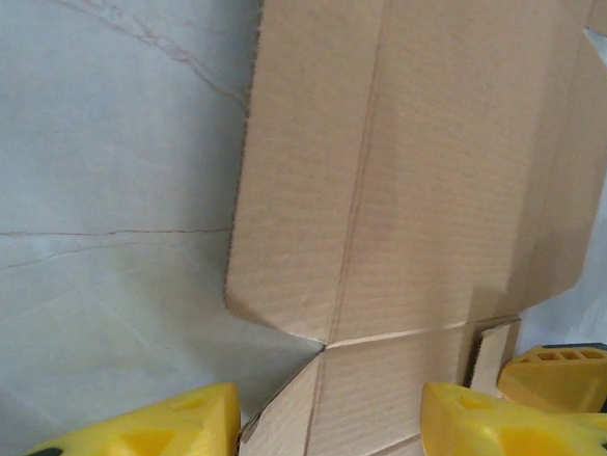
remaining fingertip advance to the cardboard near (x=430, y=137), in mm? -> 81 mm
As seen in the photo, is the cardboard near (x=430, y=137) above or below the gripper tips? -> Above
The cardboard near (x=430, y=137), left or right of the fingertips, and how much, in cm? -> Right: 4 cm
